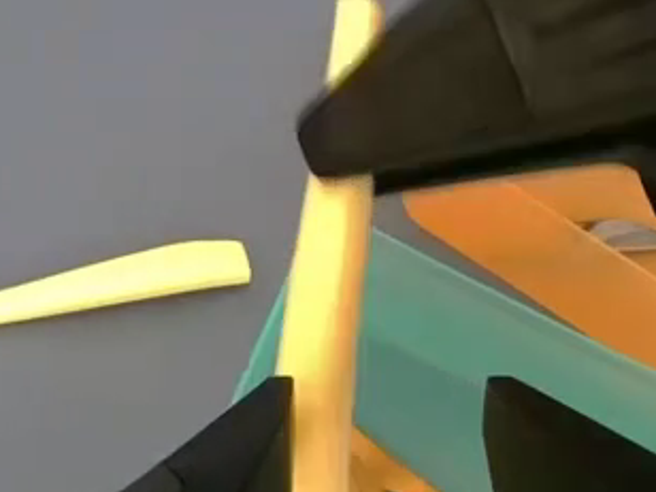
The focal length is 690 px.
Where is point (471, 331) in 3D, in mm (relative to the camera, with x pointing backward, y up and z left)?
(-264, -33, -55)

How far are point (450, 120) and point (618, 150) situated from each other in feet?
0.127

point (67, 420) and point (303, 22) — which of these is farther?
point (303, 22)

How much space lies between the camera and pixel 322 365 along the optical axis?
118mm

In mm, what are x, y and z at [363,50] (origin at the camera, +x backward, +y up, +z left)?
(-125, 35, -6)

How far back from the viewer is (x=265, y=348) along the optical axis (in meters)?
0.274

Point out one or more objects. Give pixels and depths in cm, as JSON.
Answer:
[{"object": "handle", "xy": [322, 405], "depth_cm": 11.7}]

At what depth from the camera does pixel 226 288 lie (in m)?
0.283

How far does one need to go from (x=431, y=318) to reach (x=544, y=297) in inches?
2.88

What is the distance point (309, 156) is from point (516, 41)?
0.127 feet

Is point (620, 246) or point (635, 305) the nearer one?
point (635, 305)

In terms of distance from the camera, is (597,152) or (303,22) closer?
(597,152)

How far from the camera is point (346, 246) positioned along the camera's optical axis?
12.3cm

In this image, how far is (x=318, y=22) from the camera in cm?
35.2

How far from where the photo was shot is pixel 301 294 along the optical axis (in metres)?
0.122

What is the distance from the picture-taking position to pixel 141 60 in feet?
1.041

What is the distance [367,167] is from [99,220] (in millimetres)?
190

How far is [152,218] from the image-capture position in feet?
0.944
